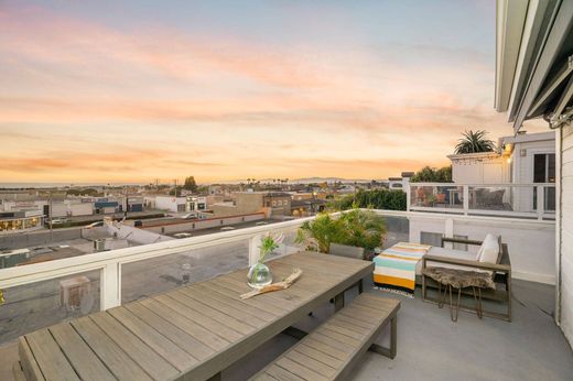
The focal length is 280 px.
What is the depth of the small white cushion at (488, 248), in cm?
349.2
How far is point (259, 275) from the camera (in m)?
2.31
